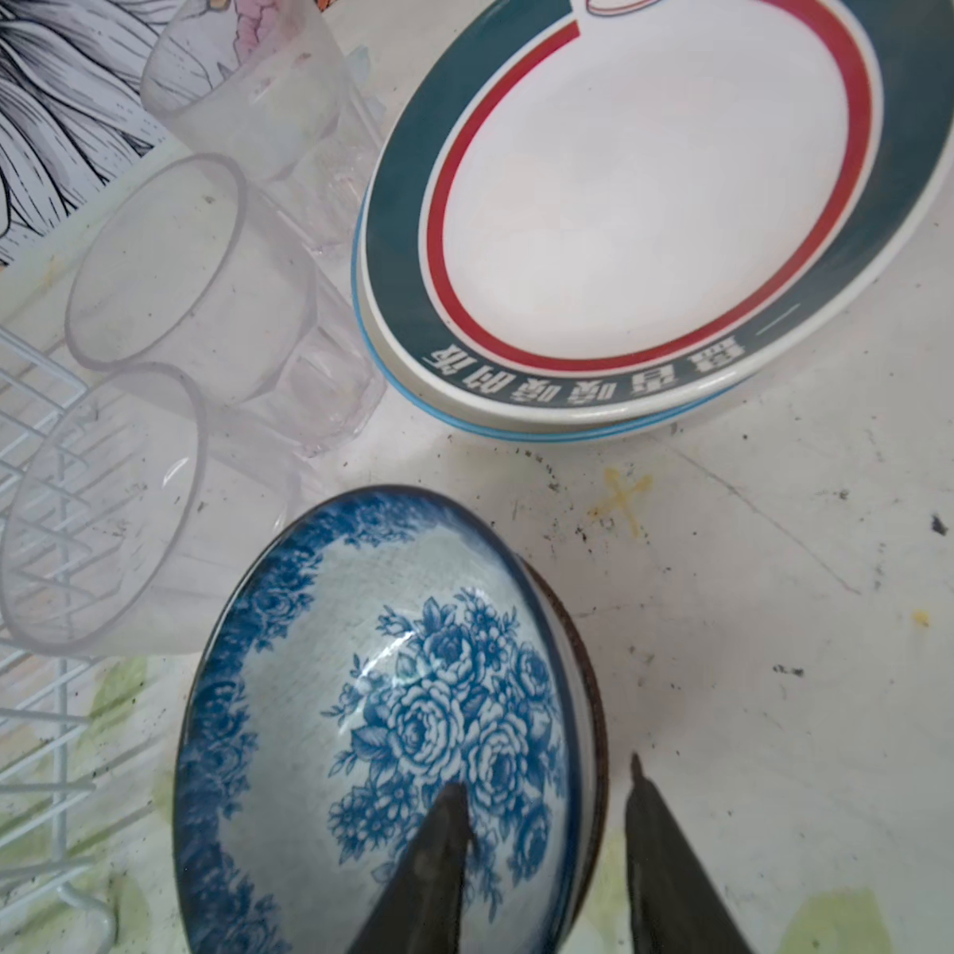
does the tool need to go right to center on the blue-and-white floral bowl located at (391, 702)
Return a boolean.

False

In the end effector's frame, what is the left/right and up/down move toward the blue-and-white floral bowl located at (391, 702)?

Left: 4 cm, down: 3 cm.

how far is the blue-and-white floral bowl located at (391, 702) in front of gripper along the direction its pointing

Around 6 cm.

